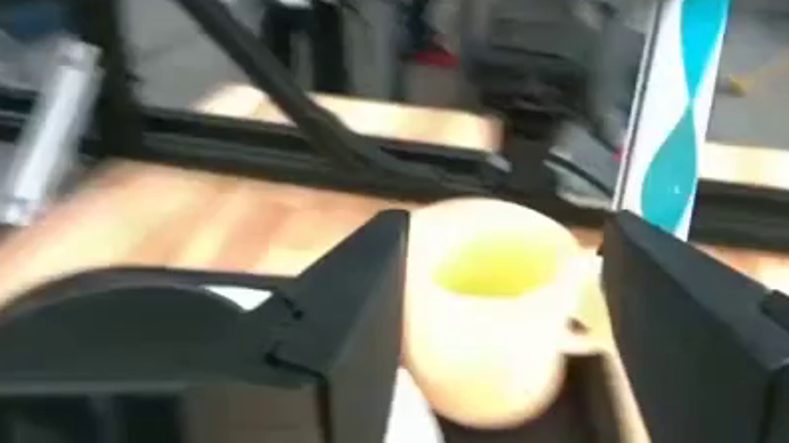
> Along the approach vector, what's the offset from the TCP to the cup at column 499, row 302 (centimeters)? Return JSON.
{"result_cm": 14.6}
